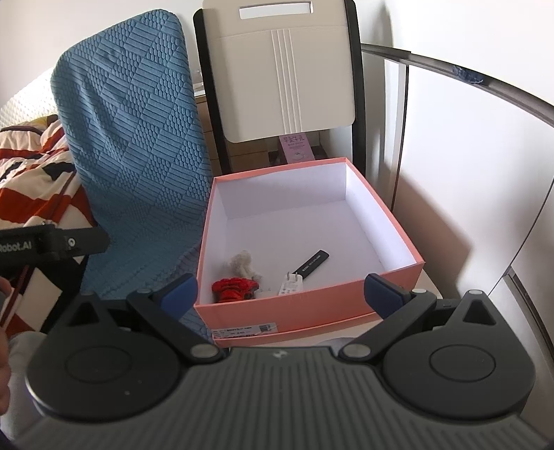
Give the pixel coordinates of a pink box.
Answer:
[312, 307]

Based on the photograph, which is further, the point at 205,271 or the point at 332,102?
the point at 332,102

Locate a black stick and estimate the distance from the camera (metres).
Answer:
(312, 262), 0.477 metres

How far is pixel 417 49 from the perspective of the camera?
0.340 metres

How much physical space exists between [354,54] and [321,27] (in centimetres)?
8.7

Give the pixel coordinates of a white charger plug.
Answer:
[290,283]

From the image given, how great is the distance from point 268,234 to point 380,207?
243 millimetres

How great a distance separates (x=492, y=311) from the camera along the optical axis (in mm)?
64

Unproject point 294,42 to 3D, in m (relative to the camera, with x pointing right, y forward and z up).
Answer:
(0.029, 0.393, 0.337)

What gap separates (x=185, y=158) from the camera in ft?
1.695

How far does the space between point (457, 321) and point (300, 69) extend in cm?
48.9

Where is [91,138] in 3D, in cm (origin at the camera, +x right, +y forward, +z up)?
(-43.7, 46.9, 19.8)

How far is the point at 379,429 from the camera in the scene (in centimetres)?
3.4

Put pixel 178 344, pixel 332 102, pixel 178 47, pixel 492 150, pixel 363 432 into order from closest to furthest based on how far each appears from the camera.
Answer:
pixel 363 432
pixel 178 344
pixel 492 150
pixel 178 47
pixel 332 102

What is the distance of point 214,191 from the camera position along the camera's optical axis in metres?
0.515

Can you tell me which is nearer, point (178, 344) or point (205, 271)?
point (178, 344)

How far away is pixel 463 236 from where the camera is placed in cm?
37.9

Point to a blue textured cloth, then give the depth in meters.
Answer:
[137,155], 0.503 meters

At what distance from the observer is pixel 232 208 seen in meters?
0.572

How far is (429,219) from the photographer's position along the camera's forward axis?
0.485 m

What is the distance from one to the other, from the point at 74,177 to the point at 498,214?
0.916 meters
